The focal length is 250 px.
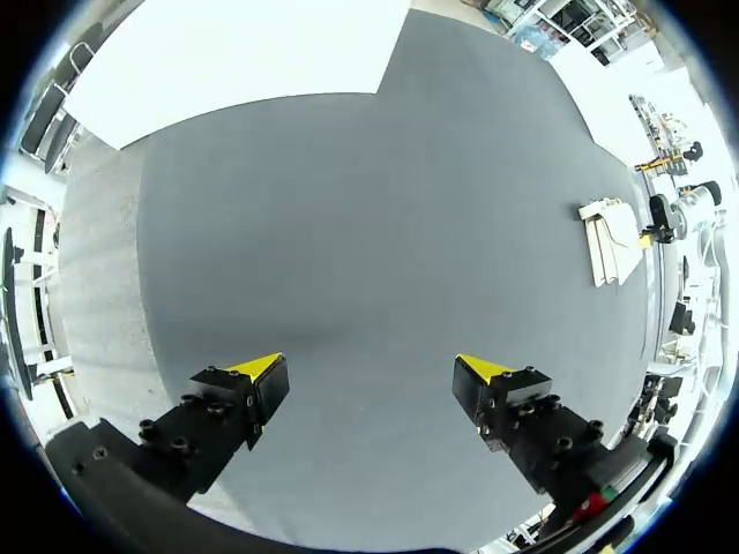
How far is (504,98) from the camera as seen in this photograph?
0.289 m

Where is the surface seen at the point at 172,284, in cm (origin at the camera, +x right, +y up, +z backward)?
(-20.7, -1.0, -19.6)

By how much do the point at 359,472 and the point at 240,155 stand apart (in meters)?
0.387

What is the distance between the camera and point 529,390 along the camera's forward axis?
63mm

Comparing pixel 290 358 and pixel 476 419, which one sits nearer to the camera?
pixel 476 419

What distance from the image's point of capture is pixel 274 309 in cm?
21.7

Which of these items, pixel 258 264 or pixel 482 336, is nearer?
pixel 258 264

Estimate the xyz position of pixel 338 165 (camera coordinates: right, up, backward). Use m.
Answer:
(-0.031, 0.113, -0.233)

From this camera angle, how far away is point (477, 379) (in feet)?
0.275

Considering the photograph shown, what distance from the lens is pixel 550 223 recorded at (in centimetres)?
28.6

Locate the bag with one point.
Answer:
[612,242]

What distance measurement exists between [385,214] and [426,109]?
164 millimetres

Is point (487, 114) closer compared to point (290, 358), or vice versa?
point (290, 358)

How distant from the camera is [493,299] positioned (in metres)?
0.259

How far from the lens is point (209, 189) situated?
0.677 ft

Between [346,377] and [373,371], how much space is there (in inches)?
1.08

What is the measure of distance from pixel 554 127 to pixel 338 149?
44.4 cm

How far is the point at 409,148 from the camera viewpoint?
0.813 feet
